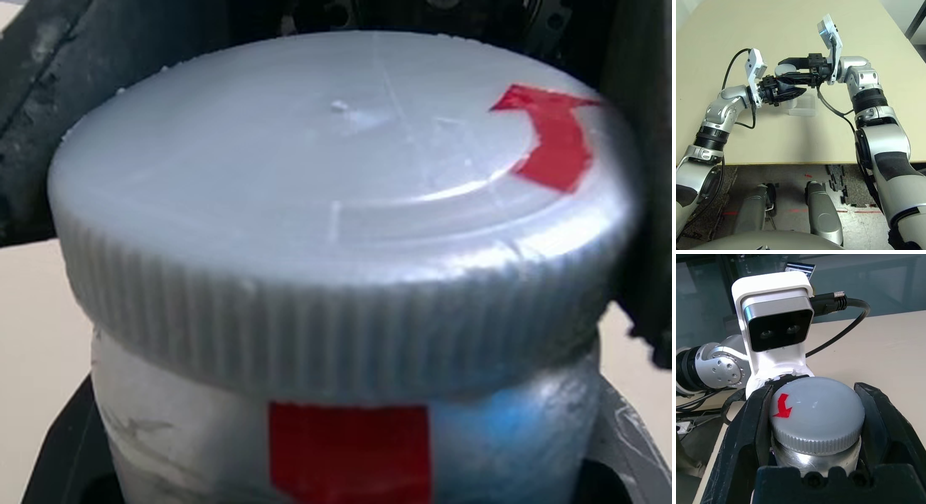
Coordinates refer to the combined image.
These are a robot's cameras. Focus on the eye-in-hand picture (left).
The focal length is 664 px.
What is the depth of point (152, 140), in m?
0.073
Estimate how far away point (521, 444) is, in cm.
6.7
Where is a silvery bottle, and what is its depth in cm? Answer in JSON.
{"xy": [345, 444], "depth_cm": 6.3}
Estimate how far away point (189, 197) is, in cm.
6.4
